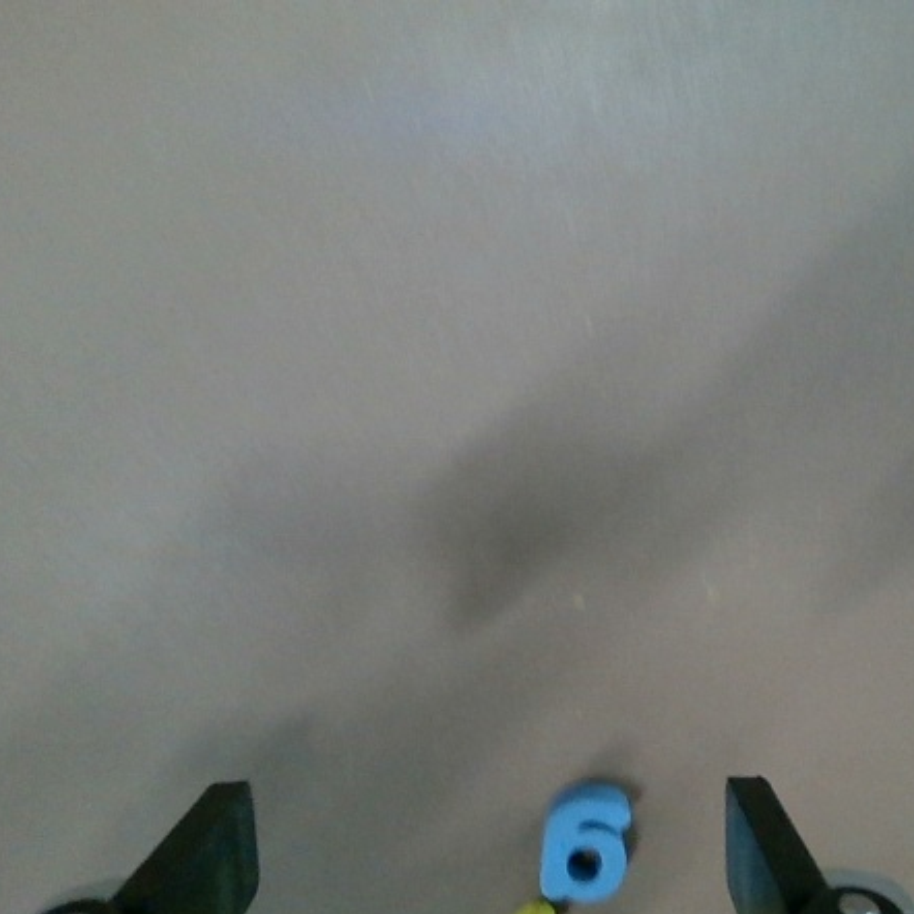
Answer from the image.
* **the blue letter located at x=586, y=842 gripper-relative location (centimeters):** 2.3 to the right, then 4.2 down, then 5.3 forward
